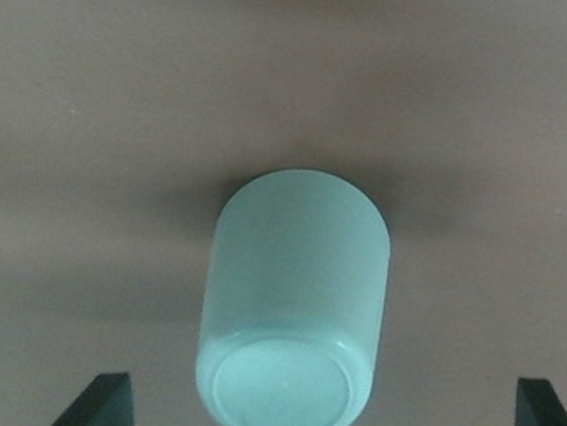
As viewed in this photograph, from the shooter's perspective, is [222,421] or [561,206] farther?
[561,206]

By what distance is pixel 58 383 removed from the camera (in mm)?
329

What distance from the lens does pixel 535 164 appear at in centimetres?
25.2

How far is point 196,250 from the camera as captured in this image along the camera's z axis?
0.287 meters

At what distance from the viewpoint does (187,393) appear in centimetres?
32.6

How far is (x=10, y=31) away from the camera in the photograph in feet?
0.809

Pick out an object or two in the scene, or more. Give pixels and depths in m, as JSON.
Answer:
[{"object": "mint-green cup", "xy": [295, 305], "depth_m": 0.203}]

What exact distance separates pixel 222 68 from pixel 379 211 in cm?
8.6

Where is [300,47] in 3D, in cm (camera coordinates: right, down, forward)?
(0.6, -6.1, 23.9)

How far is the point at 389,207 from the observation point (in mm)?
268

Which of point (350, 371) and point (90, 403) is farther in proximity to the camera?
point (350, 371)

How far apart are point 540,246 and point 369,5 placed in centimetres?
12.7

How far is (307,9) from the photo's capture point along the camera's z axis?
0.232 metres

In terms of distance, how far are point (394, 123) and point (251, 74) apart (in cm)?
5.8

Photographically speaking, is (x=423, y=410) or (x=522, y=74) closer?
(x=522, y=74)

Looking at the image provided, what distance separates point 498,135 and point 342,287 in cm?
9.1

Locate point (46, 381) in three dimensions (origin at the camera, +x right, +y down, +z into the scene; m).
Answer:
(-0.109, 0.078, 0.329)

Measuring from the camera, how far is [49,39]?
247mm
